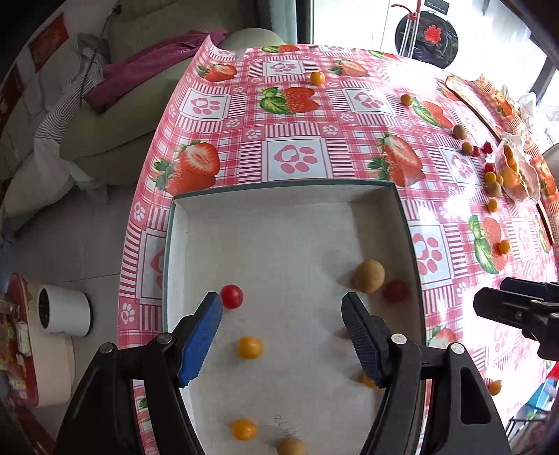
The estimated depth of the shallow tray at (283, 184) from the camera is 18.5 centimeters.
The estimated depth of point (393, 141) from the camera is 23.9 centimeters.
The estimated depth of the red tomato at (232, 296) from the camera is 16.7 centimeters.
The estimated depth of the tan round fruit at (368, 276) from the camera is 16.3 centimeters.
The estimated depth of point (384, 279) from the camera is 16.5 centimeters.
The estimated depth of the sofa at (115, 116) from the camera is 50.5 centimeters.
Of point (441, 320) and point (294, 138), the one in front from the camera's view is point (441, 320).
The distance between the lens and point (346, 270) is 18.7 centimeters.
